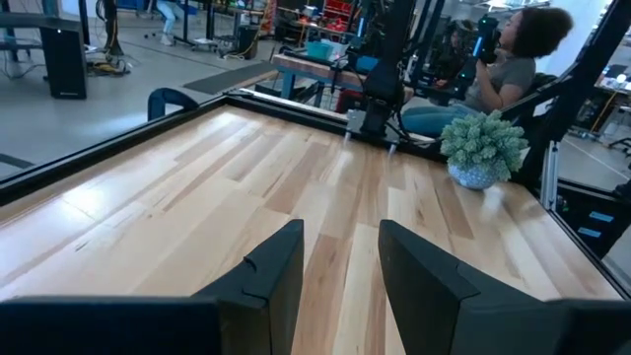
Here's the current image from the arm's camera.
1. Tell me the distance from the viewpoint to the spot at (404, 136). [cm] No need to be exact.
About 75 centimetres
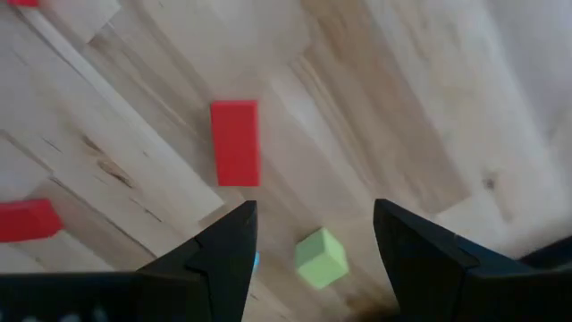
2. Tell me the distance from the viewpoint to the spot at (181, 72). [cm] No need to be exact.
About 19 centimetres
